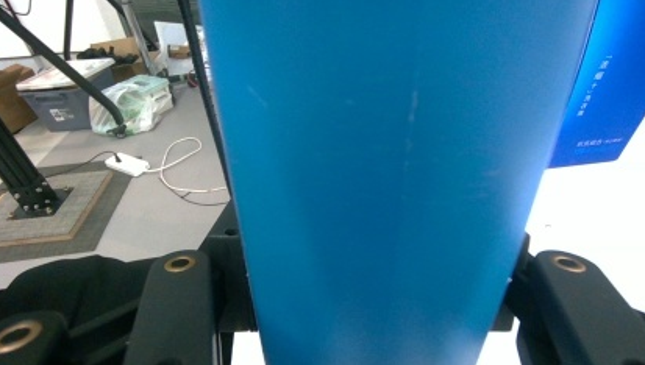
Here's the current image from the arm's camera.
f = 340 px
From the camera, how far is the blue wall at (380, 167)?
It's roughly 2 inches from the lens.
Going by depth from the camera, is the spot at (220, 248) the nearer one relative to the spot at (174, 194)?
yes
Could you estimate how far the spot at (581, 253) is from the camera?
About 7 inches from the camera.
